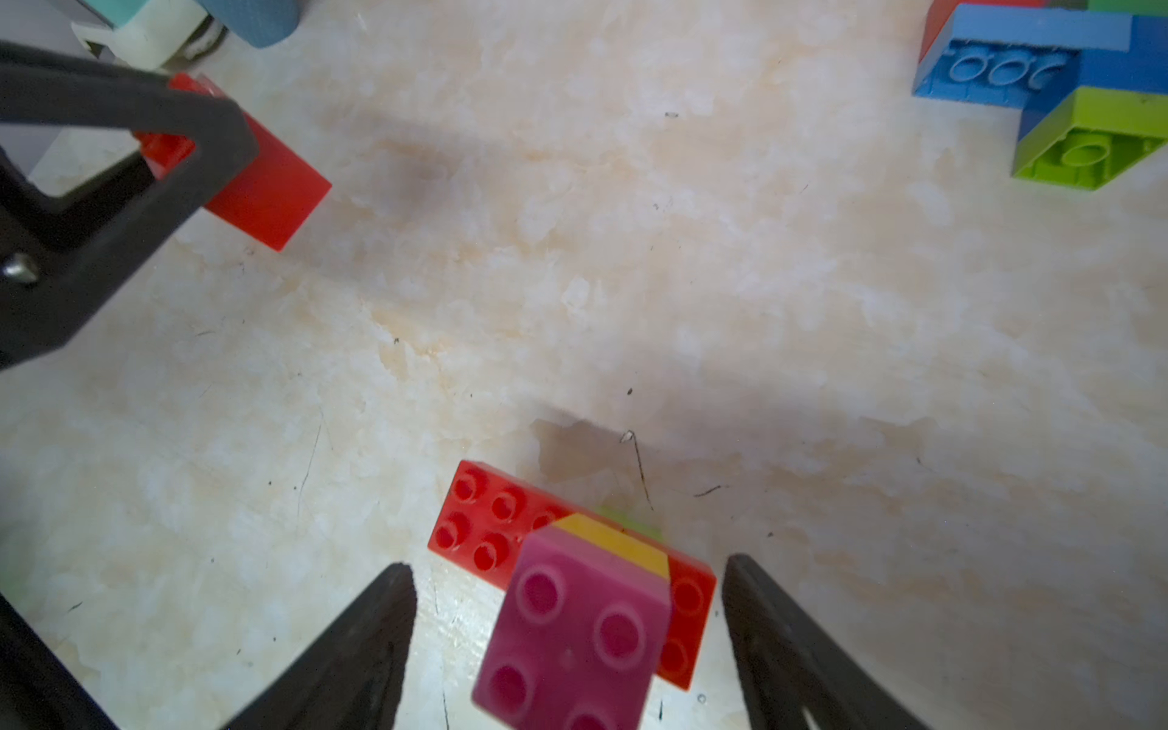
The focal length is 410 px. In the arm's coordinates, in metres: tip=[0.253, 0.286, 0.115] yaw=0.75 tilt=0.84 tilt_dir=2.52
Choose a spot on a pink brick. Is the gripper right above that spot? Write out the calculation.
Pink brick: pixel (575, 639)
Spot straight below the gripper: (571, 584)
Gap right in the picture ≈ 0.004 m
Gap up in the picture ≈ -0.006 m
Picture right, in the arm's axes = (cos(yaw), sin(yaw)) = (cos(0.75), sin(0.75)) = (0.732, 0.682)
Picture up, in the arm's axes = (-sin(yaw), cos(yaw)) = (-0.682, 0.732)
Move = gap right × picture right + gap up × picture up = 0.004 × (0.732, 0.682) + (-0.006) × (-0.682, 0.732) = (0.007, -0.002) m
Goal = tip + move = (0.253, 0.286) + (0.007, -0.002) = (0.260, 0.284) m
Distance to move = √(0.007² + (-0.002)²) = 0.007 m
Lined up (within 0.02 m)? 0.007 < 0.02, so yes
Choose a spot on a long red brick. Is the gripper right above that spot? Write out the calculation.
Long red brick: pixel (500, 525)
Spot straight below the gripper: (571, 584)
Gap right in the picture ≈ -0.036 m
Gap up in the picture ≈ 0.011 m
Picture right, in the arm's axes = (cos(yaw), sin(yaw)) = (cos(0.75), sin(0.75)) = (0.732, 0.682)
Picture up, in the arm's axes = (-sin(yaw), cos(yaw)) = (-0.682, 0.732)
Move = gap right × picture right + gap up × picture up = -0.036 × (0.732, 0.682) + 0.011 × (-0.682, 0.732) = (-0.034, -0.017) m
Goal = tip + move = (0.253, 0.286) + (-0.034, -0.017) = (0.219, 0.269) m
Distance to move = √((-0.034)² + (-0.017)²) = 0.038 m
Lined up (within 0.02 m)? 0.038 ≥ 0.02, so no
